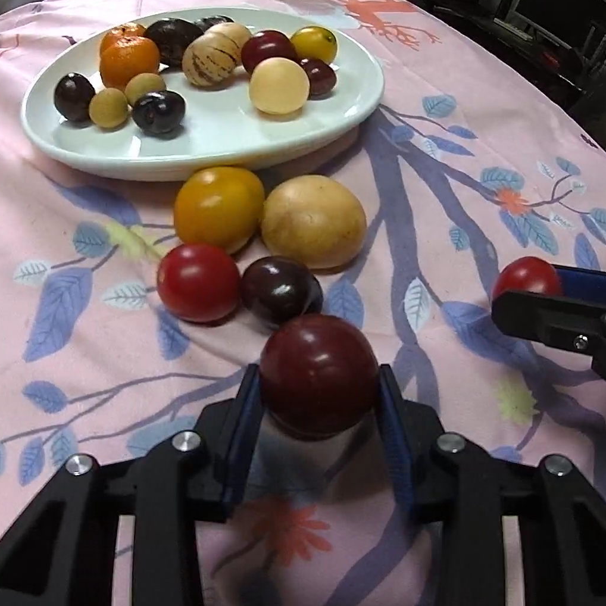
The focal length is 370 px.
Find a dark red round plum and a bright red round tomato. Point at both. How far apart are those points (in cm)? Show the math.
Dark red round plum: at (318, 371), depth ≈ 10.0 cm
Bright red round tomato: at (526, 276), depth ≈ 12.8 cm
Gap in the image plane ≈ 8.7 cm
Depth gap = 12.8 − 10.0 = 2.8 cm
Straight-line distance = √(gap in the image plane² + depth gap²) = √(8.7² + 2.8²) = 9.1 cm
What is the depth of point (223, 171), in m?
0.146
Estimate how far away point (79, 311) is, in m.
0.132
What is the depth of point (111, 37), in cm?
21.0
